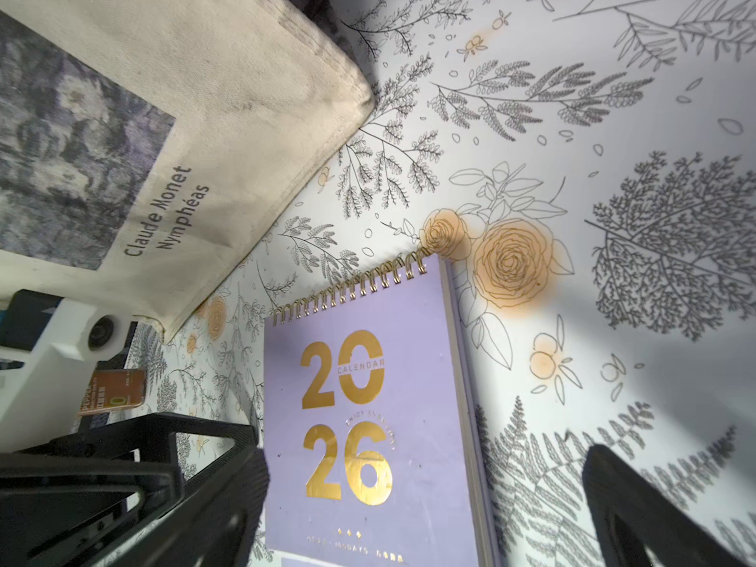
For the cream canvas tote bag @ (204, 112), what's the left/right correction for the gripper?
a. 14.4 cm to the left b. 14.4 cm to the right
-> a.
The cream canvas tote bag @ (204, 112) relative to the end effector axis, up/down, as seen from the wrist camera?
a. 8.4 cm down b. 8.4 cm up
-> b.
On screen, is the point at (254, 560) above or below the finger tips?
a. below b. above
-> a.
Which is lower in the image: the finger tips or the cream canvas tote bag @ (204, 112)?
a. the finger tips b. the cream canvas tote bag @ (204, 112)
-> a.
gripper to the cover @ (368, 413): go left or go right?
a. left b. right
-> a.
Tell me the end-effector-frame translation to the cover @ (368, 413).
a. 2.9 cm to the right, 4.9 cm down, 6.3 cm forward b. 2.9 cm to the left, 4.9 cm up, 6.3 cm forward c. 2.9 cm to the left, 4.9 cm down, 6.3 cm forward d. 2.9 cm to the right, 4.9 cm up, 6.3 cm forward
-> c.
